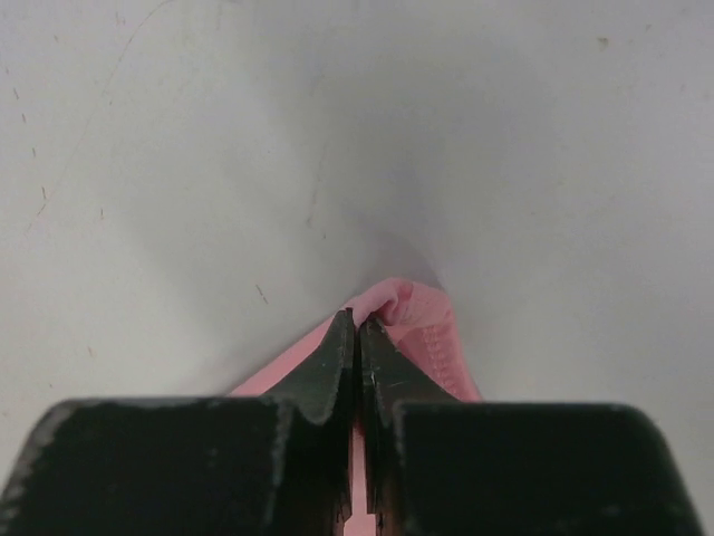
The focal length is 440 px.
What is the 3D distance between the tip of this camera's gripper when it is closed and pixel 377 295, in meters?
0.013

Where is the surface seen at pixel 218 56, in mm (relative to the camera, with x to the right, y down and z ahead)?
(-54, -79, 165)

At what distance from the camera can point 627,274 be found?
5.41 inches

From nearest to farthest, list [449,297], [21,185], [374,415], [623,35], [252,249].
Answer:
[374,415] → [623,35] → [449,297] → [252,249] → [21,185]

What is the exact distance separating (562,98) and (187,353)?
0.616 ft

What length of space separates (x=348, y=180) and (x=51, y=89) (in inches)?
5.75

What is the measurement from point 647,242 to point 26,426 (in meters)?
0.352

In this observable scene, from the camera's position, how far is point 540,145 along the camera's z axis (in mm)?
137

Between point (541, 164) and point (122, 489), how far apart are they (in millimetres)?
139

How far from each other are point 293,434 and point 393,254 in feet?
0.415

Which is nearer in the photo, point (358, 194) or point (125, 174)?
point (358, 194)

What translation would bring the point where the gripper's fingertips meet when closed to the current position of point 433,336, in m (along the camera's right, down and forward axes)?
(0.028, 0.009, 0.011)

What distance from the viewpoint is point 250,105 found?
16.6 centimetres

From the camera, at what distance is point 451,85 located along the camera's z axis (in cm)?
14.1

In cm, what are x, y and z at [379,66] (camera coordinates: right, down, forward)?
(0.7, -6.7, 14.7)

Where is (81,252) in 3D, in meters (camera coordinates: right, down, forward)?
(-0.138, -0.007, 0.217)

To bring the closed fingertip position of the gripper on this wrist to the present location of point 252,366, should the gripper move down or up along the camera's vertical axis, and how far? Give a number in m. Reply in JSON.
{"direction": "down", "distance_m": 0.029}

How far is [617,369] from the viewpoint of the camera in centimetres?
14.6

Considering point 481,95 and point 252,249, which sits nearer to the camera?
point 481,95

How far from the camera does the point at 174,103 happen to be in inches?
6.94

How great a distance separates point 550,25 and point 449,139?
0.043 m

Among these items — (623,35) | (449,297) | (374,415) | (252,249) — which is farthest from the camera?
(252,249)

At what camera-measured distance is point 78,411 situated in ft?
0.111

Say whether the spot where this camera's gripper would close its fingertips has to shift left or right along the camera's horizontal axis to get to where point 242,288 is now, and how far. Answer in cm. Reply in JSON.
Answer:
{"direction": "left", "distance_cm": 4.9}

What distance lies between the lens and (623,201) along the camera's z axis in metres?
0.133

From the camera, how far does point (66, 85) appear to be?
0.192 meters

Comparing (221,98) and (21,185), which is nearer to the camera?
(221,98)
